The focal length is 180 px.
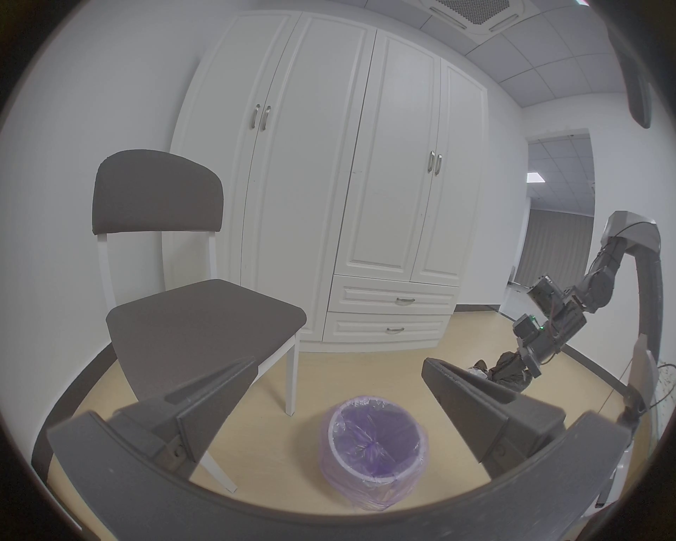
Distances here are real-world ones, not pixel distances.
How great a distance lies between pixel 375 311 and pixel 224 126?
1.08 meters

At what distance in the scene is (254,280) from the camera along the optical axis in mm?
745

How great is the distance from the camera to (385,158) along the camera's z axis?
0.70 m

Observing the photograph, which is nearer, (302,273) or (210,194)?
(210,194)

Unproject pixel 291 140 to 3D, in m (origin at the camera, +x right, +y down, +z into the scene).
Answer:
(-0.179, -0.516, 0.610)

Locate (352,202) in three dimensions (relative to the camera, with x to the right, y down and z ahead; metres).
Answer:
(0.062, -0.287, 0.730)

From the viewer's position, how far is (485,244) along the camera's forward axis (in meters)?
1.59

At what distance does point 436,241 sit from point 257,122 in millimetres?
975

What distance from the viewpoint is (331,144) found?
643mm

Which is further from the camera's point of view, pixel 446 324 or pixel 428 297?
pixel 446 324

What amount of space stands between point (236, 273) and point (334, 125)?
0.74m

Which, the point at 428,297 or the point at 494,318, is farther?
the point at 494,318

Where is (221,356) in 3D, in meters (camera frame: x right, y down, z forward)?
(-0.186, 0.136, 0.247)

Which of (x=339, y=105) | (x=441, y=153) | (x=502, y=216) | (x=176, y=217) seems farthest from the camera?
(x=502, y=216)

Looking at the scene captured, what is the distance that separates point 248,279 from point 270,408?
0.53 m

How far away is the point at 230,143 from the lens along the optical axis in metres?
0.56

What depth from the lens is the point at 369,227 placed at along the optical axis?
2.544 ft

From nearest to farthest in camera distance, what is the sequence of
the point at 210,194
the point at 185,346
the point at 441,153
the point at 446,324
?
the point at 185,346 < the point at 210,194 < the point at 441,153 < the point at 446,324

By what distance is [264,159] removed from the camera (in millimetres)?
614

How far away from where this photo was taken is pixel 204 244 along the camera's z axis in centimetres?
65.4

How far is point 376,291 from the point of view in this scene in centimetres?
86.7

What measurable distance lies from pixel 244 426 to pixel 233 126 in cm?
110.6

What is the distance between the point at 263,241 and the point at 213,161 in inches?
15.54
